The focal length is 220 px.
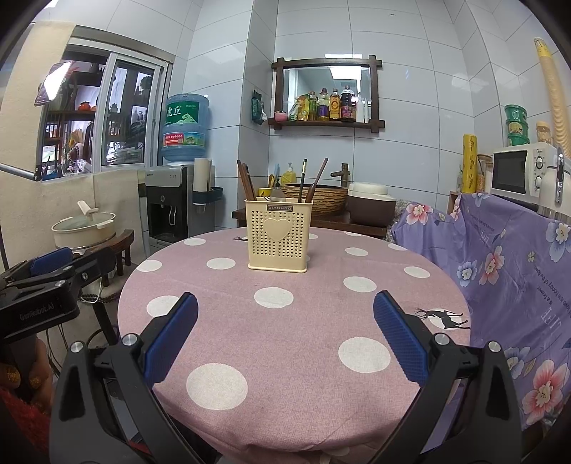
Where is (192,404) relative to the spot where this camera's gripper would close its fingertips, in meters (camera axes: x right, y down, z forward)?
(-0.097, 0.143, 0.029)

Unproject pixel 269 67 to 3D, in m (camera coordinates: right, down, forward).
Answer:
(-0.119, -1.195, 1.281)

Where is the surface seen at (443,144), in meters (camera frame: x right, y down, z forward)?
(1.046, -0.573, 1.096)

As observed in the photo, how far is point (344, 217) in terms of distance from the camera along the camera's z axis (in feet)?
3.596

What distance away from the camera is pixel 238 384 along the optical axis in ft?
0.643

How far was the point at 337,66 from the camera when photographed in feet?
3.918

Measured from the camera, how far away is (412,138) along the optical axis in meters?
1.168

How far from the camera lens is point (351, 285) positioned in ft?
1.418

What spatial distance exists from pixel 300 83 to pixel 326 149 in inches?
21.33

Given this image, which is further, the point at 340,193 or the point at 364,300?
the point at 340,193

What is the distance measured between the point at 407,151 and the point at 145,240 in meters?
1.749

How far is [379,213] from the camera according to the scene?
90.7 centimetres

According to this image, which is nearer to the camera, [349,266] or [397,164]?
[349,266]

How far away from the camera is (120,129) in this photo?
941 millimetres

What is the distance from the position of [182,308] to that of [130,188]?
1.250 meters

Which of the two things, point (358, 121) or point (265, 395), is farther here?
point (358, 121)

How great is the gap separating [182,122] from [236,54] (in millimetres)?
559

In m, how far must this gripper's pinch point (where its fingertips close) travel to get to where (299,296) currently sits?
0.276

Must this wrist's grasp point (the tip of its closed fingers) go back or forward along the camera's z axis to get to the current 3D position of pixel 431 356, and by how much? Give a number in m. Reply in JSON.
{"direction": "back", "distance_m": 0.070}

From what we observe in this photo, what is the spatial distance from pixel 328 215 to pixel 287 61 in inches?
46.62

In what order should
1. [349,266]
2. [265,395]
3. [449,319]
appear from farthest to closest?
[349,266], [449,319], [265,395]

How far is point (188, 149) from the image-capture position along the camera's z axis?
1040 mm

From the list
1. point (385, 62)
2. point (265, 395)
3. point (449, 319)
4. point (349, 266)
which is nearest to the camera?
point (265, 395)

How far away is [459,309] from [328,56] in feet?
5.418

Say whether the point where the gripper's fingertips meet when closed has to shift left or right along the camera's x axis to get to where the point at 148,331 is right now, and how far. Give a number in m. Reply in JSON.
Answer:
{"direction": "left", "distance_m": 0.057}

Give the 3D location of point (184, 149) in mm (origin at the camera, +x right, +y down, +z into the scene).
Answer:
(-540, -434, 1025)

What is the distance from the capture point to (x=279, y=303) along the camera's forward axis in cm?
36.4
